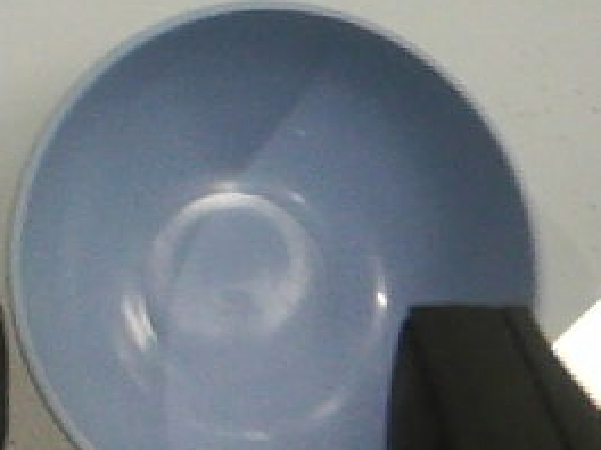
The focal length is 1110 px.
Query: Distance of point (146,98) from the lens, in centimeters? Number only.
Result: 29.6
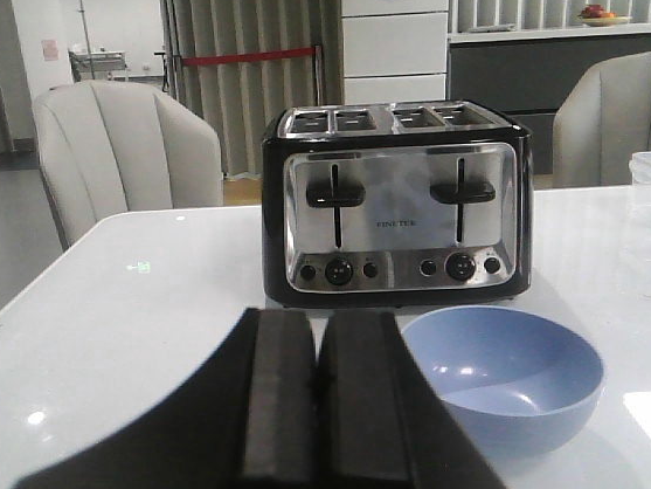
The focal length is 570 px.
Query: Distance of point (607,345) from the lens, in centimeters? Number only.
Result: 51.1
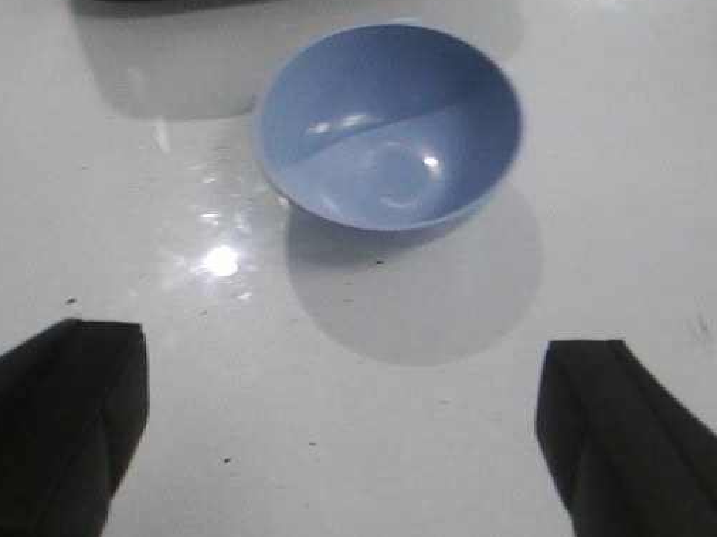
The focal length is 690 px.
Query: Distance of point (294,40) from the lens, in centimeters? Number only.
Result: 45.4
